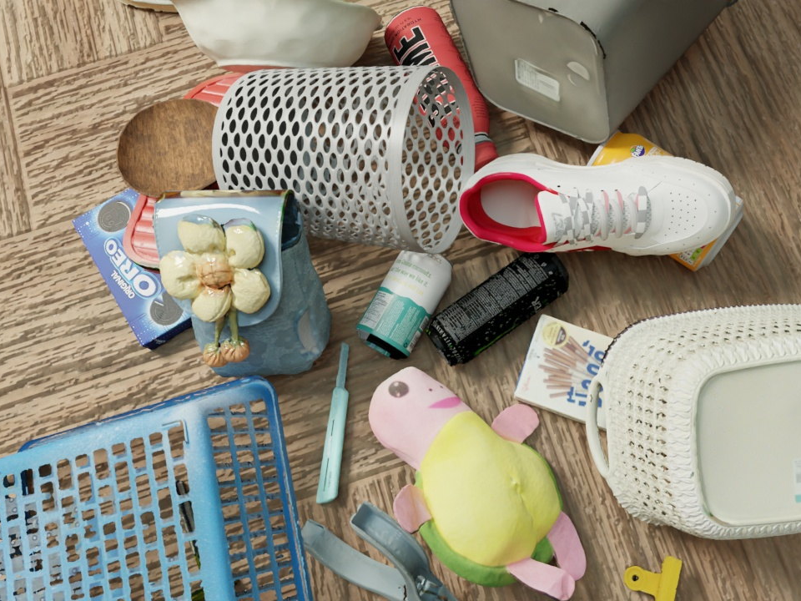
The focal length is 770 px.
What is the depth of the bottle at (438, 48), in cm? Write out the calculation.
Edge pixels: (402, 11), (484, 165)
True size parallel to the image plane ≈ 17.2 cm
Size in the image = √((484 − 402)² + (165 − 11)²) = 174 px
Depth = focal length × true size ÷ size in the image = 770 × 17.2 ÷ 174 = 76.1 cm
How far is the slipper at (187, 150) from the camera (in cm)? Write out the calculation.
Edge pixels: (201, 82), (154, 268)
True size parallel to the image plane ≈ 18.5 cm
Size in the image = √((201 − 154)² + (268 − 82)²) = 192 px
Depth = focal length × true size ÷ size in the image = 770 × 18.5 ÷ 192 = 74.2 cm
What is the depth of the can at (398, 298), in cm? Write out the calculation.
Edge pixels: (433, 254), (377, 351)
True size parallel to the image plane ≈ 10.4 cm
Size in the image = √((433 − 377)² + (351 − 254)²) = 112 px
Depth = focal length × true size ÷ size in the image = 770 × 10.4 ÷ 112 = 71.5 cm
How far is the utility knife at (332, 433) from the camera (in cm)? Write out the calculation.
Edge pixels: (348, 347), (325, 504)
True size parallel to the image plane ≈ 14.5 cm
Size in the image = √((348 − 325)² + (504 − 347)²) = 159 px
Depth = focal length × true size ÷ size in the image = 770 × 14.5 ÷ 159 = 70.2 cm
